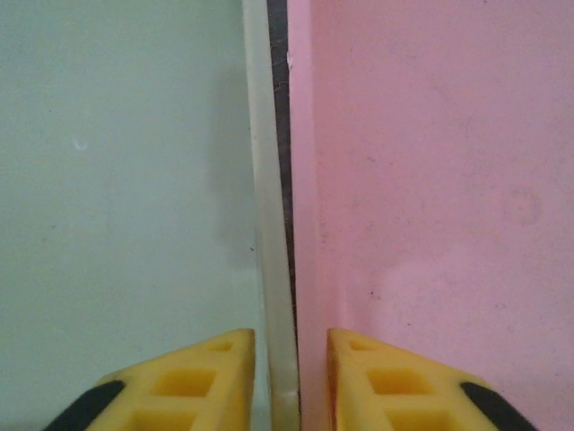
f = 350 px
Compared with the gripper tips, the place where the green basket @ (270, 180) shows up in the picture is higher.
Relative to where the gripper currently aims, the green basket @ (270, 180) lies 0.5 centimetres left and 4.5 centimetres up.
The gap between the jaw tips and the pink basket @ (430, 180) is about 10.5 centimetres.
